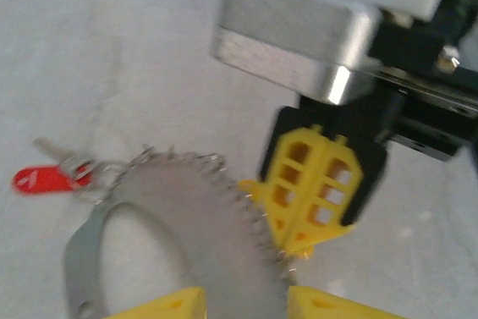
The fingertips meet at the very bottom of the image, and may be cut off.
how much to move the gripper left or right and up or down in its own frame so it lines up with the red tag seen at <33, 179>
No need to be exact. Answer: Shift 6 in to the left and 1 in down.
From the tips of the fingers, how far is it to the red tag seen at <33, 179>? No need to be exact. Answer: Distance is 8 in.
